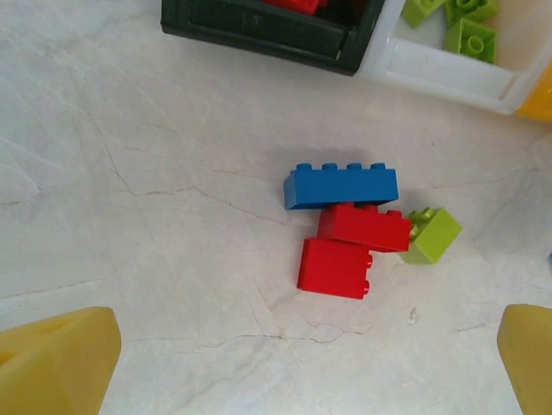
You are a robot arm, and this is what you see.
1. Which way is the black bin at pixel (262, 26) from the fingertips, left or right, and how far? Tell me briefly.
Roughly 2.5 cm left.
2. by how far is the black bin at pixel (262, 26) above or below the gripper axis in the wrist cam image
Answer in a sentence.
It's 5.7 cm up.
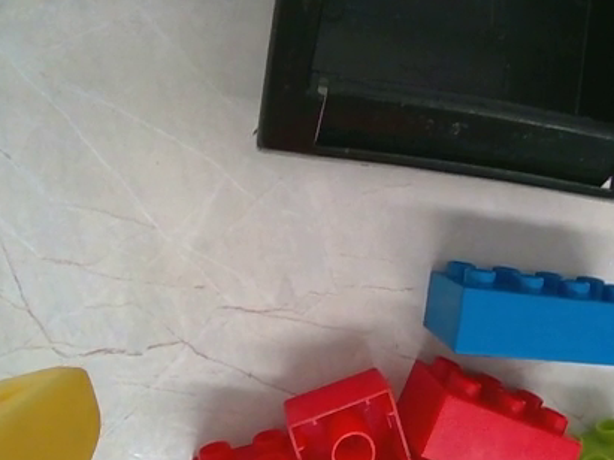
3. Which way is the long blue brick at pixel (538, 314) from the fingertips, left or right, and how far? Tell me briefly.
Roughly 4.5 cm right.
4. by how far is the black bin at pixel (295, 41) above or below the gripper axis in the wrist cam image
Answer in a sentence.
It's 4.0 cm up.
